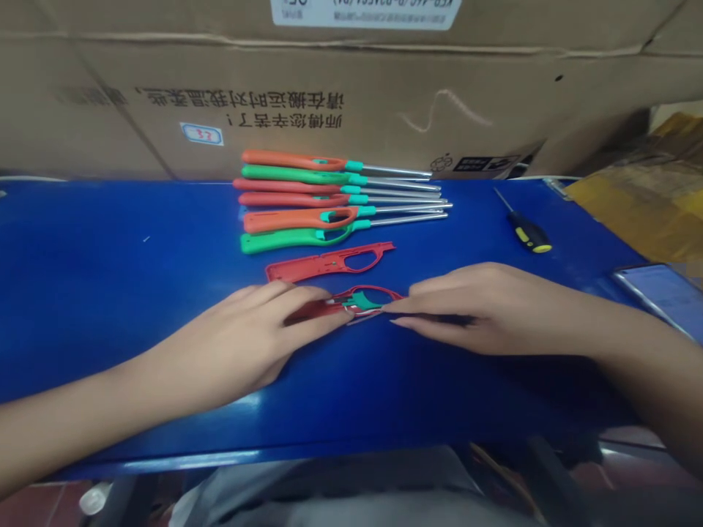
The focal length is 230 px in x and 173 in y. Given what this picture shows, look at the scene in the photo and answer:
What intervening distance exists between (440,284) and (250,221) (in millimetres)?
202

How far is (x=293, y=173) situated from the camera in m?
0.273

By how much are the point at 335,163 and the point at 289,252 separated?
0.175m

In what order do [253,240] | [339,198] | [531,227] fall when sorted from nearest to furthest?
[253,240], [339,198], [531,227]

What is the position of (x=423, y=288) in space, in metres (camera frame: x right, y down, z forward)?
(0.055, 0.026, 0.192)

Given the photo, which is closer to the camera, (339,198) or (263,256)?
(263,256)

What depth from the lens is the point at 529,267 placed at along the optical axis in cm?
30.8

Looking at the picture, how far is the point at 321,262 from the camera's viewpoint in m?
0.259

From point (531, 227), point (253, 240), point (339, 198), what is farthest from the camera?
point (531, 227)

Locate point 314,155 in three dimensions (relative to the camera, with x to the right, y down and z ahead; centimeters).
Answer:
(-5.1, -19.1, 31.0)

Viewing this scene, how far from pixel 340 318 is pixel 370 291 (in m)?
0.060

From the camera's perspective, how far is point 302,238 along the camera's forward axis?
262mm

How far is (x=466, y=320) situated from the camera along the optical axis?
0.615ft

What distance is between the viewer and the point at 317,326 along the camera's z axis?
0.573ft

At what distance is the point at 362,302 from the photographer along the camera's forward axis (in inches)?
9.05

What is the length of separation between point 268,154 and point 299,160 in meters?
0.037

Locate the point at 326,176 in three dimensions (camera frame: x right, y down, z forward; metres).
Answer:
(-0.033, -0.145, 0.293)

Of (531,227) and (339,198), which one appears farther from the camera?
(531,227)

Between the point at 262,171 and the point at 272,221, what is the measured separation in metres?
0.083

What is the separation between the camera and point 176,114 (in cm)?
23.5

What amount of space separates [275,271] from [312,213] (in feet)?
0.320

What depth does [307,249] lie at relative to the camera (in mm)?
270

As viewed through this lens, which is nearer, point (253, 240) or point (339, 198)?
point (253, 240)
